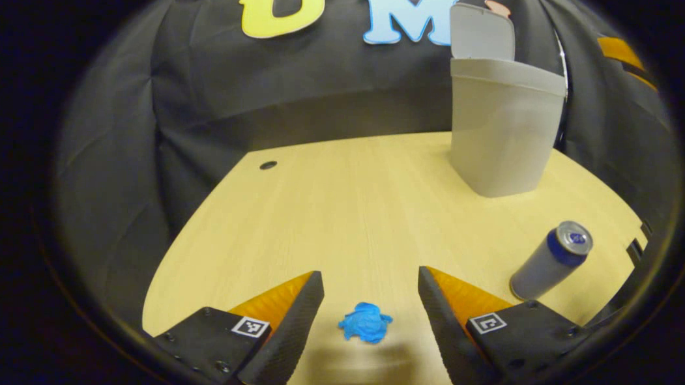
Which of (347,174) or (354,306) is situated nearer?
(354,306)

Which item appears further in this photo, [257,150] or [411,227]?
[257,150]

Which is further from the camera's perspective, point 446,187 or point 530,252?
point 446,187

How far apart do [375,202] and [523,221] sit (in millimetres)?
281

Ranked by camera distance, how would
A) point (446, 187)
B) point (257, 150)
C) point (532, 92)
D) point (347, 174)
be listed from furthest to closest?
point (257, 150) > point (347, 174) > point (446, 187) > point (532, 92)

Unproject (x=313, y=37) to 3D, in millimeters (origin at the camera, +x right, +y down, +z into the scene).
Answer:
(-116, -565, 496)

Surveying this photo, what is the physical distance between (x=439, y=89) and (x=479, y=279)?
0.694 meters

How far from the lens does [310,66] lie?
566mm

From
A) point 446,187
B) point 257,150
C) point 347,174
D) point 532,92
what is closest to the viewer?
point 532,92

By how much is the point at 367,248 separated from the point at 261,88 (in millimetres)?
671

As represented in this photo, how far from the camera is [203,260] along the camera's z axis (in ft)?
0.967

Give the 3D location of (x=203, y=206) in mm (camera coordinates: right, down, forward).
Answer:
(-353, 44, 444)

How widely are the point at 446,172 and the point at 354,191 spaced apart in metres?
0.221

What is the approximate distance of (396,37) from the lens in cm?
48.9

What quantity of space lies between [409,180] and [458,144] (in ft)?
0.485

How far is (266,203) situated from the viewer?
42.5 centimetres

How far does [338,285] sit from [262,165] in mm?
496

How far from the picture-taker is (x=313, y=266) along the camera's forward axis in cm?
27.5

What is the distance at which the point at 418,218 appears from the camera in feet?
1.073

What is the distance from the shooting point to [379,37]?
49.3cm

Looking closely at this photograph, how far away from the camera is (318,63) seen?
0.561 metres

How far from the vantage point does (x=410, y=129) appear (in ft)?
2.369

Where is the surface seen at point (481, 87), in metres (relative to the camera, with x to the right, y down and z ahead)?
(0.238, -0.210, 0.262)
